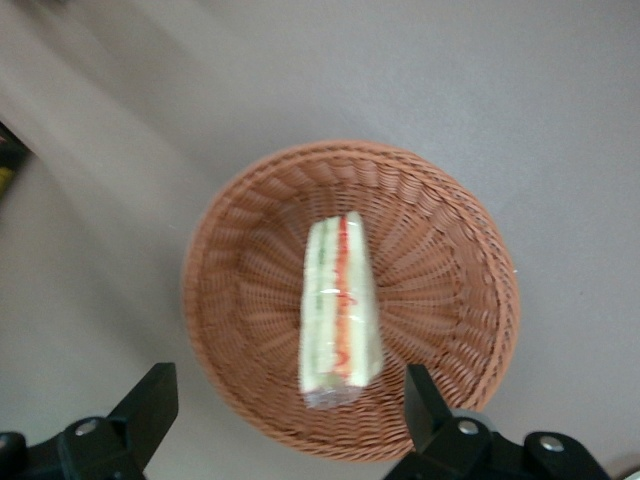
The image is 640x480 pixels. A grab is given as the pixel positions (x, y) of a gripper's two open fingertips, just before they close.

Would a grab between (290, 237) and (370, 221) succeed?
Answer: No

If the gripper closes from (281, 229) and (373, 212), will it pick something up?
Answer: No

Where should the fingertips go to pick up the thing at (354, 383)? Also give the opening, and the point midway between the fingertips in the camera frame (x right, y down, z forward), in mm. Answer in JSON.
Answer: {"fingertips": [[281, 325], [393, 307]], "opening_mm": 87, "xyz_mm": [10, 54, 293]}

